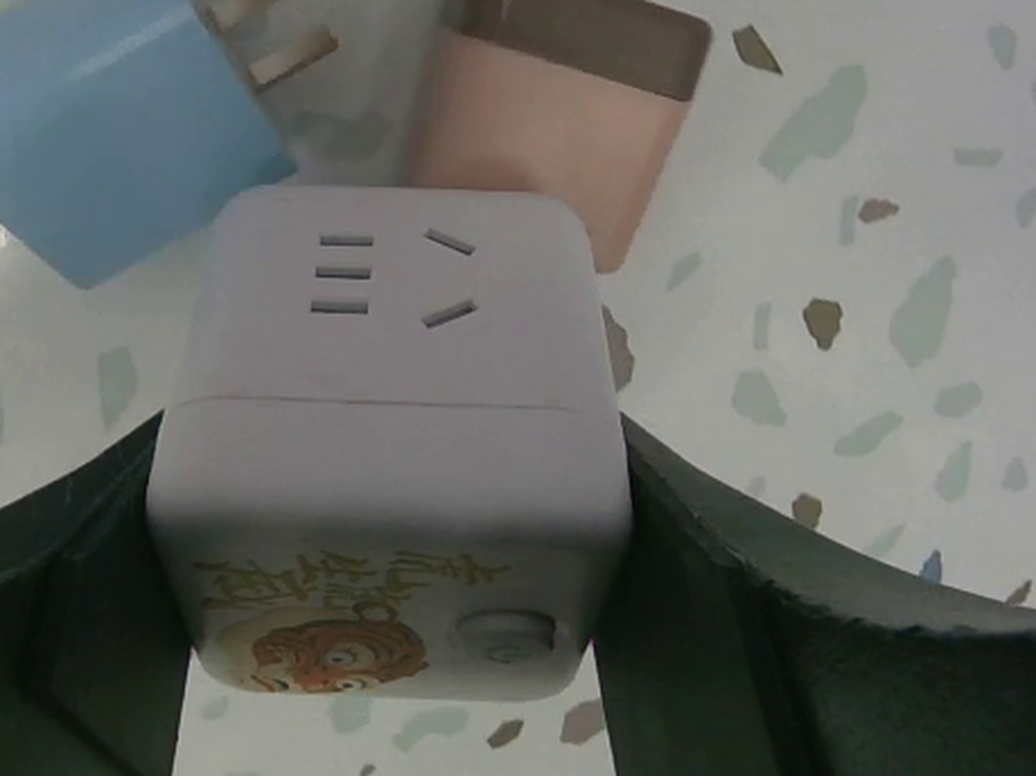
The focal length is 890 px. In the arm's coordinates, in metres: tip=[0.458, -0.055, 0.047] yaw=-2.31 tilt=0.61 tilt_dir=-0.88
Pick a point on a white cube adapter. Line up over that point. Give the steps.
White cube adapter: at (391, 481)
Where the gripper would land: (393, 420)
Error right in the image ≈ -0.005 m
Error up in the image ≈ 0.013 m (as if seen from straight overhead; perspective puts the point's pixel below the landing spot)
Image right, in the arm's axes = (cos(yaw), sin(yaw)) = (cos(-2.31), sin(-2.31)) = (-0.674, -0.739)
Image up, in the arm's axes = (-sin(yaw), cos(yaw)) = (0.739, -0.674)
Move = error right × image right + error up × image up = -0.005 × (-0.674, -0.739) + 0.013 × (0.739, -0.674) = (0.013, -0.005) m
Target = tip + move = (0.458, -0.055) + (0.013, -0.005) = (0.471, -0.060) m
Distance to move = √(0.013² + (-0.005)²) = 0.014 m
Lined up to begin with (within 0.02 m)? 0.014 < 0.02, so yes
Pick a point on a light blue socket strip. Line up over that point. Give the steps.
Light blue socket strip: at (95, 118)
Where the gripper would land: (393, 420)
Error right in the image ≈ -0.044 m
Error up in the image ≈ 0.051 m
Image right, in the arm's axes = (cos(yaw), sin(yaw)) = (cos(-2.31), sin(-2.31)) = (-0.674, -0.739)
Image up, in the arm's axes = (-sin(yaw), cos(yaw)) = (0.739, -0.674)
Move = error right × image right + error up × image up = -0.044 × (-0.674, -0.739) + 0.051 × (0.739, -0.674) = (0.067, -0.002) m
Target = tip + move = (0.458, -0.055) + (0.067, -0.002) = (0.525, -0.057) m
Distance to move = √(0.067² + (-0.002)²) = 0.067 m
Lined up to begin with (within 0.02 m)? 0.067 ≥ 0.02, so no
